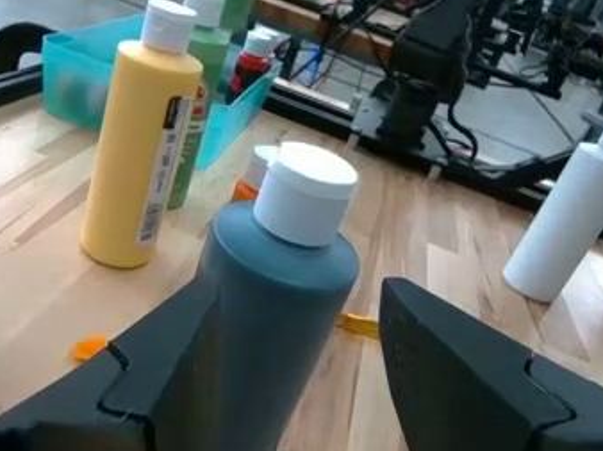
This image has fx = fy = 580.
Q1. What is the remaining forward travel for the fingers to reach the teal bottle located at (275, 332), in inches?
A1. Roughly 2.1 inches.

